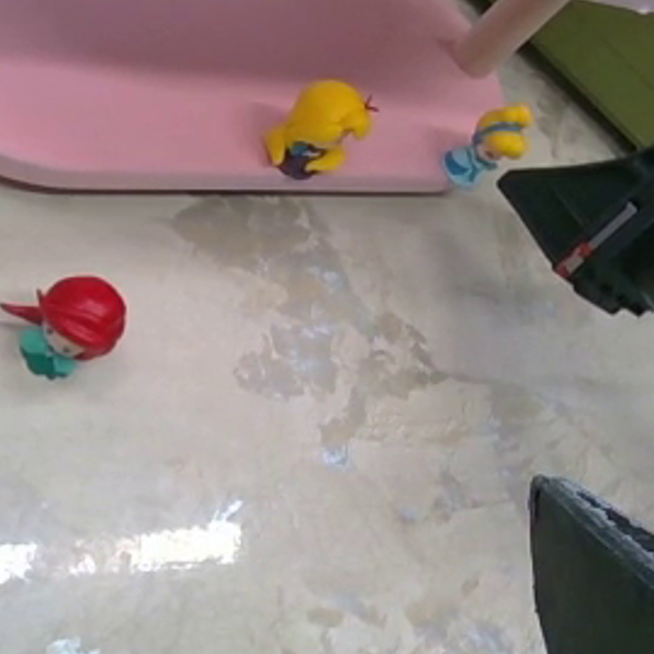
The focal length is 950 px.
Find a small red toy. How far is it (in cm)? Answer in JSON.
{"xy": [79, 317], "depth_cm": 36.7}
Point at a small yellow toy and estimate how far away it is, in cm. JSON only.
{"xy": [499, 139], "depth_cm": 52.4}
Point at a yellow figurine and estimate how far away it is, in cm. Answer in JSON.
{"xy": [305, 147], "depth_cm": 46.8}
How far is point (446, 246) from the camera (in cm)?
57.1
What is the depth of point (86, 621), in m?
0.370
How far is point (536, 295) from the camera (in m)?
0.596
